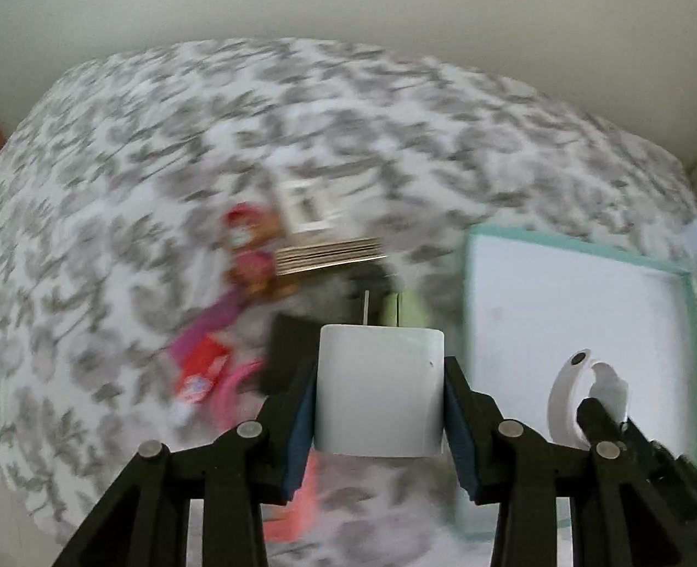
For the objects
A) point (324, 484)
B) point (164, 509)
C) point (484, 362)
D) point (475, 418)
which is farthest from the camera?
point (484, 362)

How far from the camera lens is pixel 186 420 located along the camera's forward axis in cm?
21.8

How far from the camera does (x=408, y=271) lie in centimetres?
26.4

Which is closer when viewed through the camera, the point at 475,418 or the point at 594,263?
the point at 475,418

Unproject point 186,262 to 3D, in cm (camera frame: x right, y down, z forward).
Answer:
(-13.9, -1.8, 26.5)

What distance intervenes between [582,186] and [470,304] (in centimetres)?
22.2

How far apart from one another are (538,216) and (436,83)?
21.4cm

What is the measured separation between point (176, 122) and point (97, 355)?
0.27 metres

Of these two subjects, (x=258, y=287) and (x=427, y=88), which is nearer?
(x=258, y=287)

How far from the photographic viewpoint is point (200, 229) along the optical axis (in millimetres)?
277

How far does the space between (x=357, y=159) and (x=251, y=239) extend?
0.434 feet

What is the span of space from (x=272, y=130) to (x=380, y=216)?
15.3 cm

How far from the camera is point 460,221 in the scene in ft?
0.92

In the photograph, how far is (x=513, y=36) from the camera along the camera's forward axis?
13.44 inches

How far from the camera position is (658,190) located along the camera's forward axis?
0.32 m

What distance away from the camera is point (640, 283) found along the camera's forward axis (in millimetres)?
258

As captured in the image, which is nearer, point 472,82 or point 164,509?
point 164,509

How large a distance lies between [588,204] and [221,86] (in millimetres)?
461

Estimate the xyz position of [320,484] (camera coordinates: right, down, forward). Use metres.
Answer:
(-0.022, 0.139, 0.204)

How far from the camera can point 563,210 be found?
0.29m

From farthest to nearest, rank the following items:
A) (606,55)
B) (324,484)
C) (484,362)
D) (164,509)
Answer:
(606,55) > (484,362) > (324,484) > (164,509)

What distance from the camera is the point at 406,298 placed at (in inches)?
8.63

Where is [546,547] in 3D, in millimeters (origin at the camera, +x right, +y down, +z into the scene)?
(34, 48, 38)
